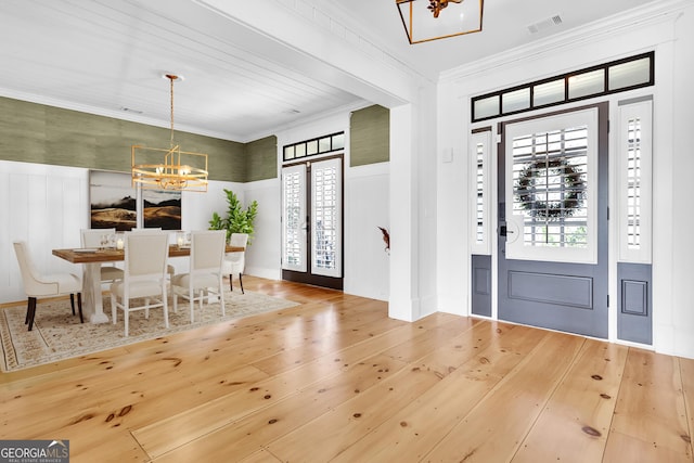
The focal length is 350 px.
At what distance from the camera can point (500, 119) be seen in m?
4.05

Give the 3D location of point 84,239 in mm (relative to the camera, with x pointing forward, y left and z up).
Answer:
(5082, 3808, -110)

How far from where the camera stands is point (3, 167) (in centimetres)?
504

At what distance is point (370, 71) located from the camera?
3.59 metres

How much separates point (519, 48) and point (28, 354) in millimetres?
5611

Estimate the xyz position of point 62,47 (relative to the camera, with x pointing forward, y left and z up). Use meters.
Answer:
(3.84, 3.11, 2.02)

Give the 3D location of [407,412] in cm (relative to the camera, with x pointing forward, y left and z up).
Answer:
(213, -37, -110)

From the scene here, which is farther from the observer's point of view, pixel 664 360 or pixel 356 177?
pixel 356 177

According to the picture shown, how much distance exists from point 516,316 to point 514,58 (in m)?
2.88

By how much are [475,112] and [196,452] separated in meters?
4.28

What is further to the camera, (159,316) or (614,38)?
(159,316)

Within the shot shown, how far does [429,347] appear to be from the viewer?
10.7 ft

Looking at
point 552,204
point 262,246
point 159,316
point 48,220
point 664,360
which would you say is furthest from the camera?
point 262,246

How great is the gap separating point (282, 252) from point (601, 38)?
5.75 m

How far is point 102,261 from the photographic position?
12.4 feet

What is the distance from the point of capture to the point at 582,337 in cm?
350

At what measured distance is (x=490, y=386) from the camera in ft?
8.12

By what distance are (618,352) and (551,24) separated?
310cm

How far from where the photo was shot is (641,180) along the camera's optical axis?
319cm

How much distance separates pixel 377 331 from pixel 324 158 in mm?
3488

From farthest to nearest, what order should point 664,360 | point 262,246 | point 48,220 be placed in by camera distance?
point 262,246
point 48,220
point 664,360

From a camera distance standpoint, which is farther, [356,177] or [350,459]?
[356,177]

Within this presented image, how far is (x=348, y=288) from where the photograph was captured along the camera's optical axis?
580 centimetres
